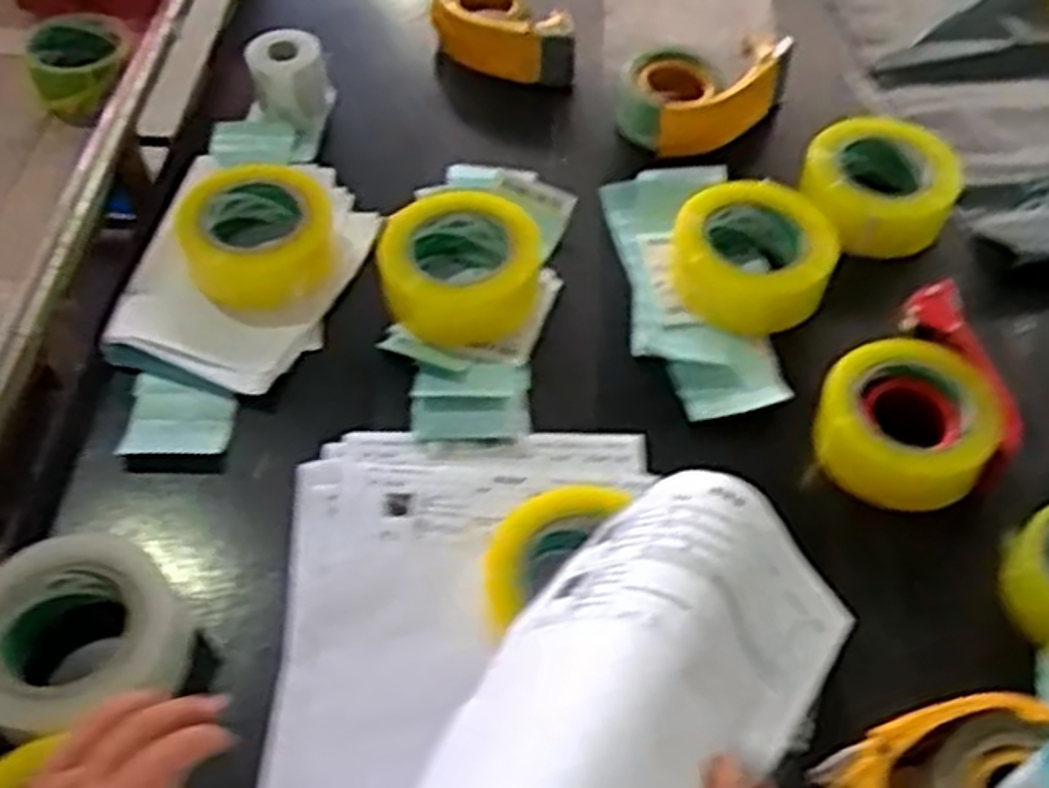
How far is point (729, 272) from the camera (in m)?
0.864
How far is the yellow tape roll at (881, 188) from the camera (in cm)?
95.5
